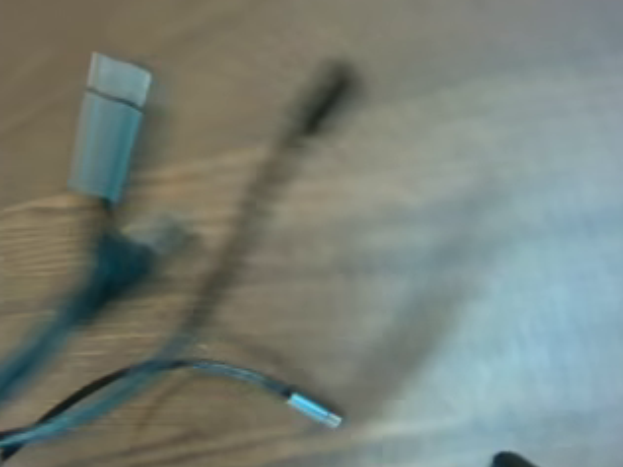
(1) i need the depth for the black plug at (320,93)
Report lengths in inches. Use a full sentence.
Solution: In this image, the depth of the black plug at (320,93) is roughly 14.5 inches.
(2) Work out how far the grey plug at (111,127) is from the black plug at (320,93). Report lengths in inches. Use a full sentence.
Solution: The grey plug at (111,127) and the black plug at (320,93) sit about 6.1 inches from each other.
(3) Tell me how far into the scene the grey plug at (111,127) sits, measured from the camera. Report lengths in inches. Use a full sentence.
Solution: Along the camera's viewing axis, the grey plug at (111,127) is 17.5 inches out.
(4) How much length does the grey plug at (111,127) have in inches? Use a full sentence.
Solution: The estimate for the length of the grey plug at (111,127) is 3.8 inches.
